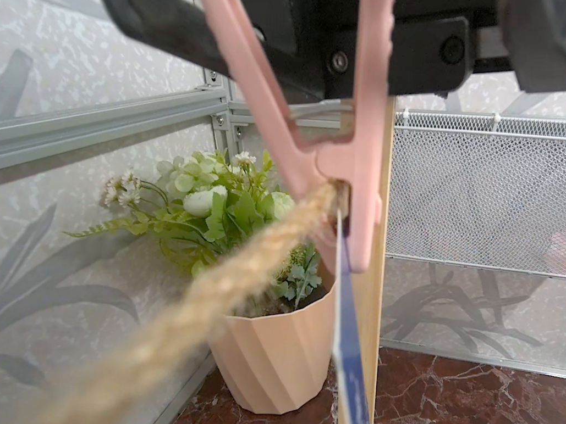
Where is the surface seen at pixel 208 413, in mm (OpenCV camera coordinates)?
(-104, 279, 556)

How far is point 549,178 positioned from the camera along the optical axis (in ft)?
1.564

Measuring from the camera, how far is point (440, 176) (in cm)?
55.8

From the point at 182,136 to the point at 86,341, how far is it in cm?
28.4

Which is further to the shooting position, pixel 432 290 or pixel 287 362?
pixel 432 290

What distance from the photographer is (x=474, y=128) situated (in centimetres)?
50.8

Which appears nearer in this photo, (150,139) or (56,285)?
(56,285)

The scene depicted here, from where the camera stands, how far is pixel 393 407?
1.680 feet

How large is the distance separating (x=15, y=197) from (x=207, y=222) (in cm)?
16.5

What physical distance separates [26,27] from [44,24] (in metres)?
0.019

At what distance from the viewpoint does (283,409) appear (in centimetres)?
52.5

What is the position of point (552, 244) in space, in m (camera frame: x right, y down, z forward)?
(0.375, 0.039, 0.445)

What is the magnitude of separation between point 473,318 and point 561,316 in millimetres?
153

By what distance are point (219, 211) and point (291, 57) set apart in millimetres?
339

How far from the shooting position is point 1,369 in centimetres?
40.6

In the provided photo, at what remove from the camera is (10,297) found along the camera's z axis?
41.2 cm

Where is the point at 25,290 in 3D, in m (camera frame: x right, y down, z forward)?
(-0.242, 0.075, 0.423)

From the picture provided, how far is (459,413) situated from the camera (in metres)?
0.481

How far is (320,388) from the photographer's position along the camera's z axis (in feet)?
1.825

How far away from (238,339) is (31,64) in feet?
1.072

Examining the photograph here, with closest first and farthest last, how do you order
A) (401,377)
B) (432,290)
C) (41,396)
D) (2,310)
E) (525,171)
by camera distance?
(2,310) < (41,396) < (525,171) < (401,377) < (432,290)

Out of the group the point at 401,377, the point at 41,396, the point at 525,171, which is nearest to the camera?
the point at 41,396

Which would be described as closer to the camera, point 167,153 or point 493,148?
point 493,148
